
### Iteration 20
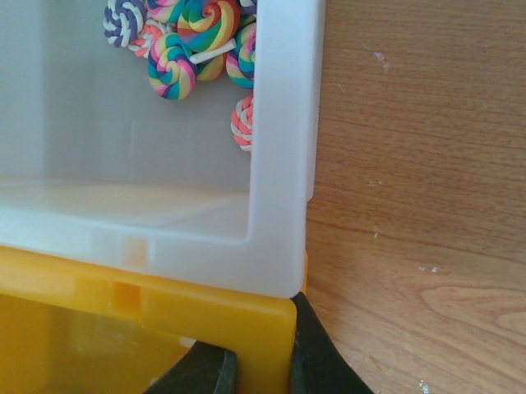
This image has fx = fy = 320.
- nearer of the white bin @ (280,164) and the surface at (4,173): The white bin @ (280,164).
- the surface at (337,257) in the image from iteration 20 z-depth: 0.132 m.

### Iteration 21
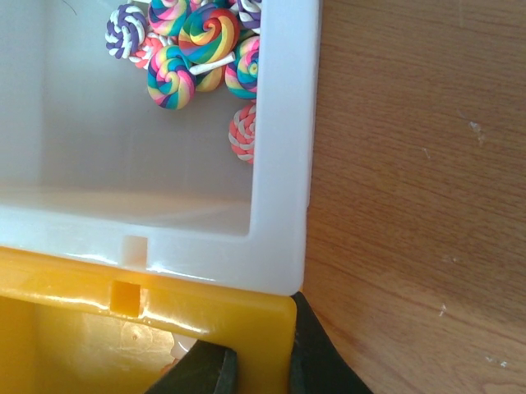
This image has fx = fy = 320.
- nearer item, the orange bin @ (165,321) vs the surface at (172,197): The orange bin @ (165,321).
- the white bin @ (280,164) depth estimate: 0.062 m.
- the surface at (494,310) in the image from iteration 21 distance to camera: 0.112 m.
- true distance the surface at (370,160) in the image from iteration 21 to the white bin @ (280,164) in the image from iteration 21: 0.075 m.
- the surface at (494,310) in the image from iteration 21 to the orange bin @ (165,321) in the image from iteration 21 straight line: 0.112 m.
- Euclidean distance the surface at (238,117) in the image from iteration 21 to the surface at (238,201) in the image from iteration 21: 0.036 m.
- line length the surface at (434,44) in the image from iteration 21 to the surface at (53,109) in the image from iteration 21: 0.183 m.
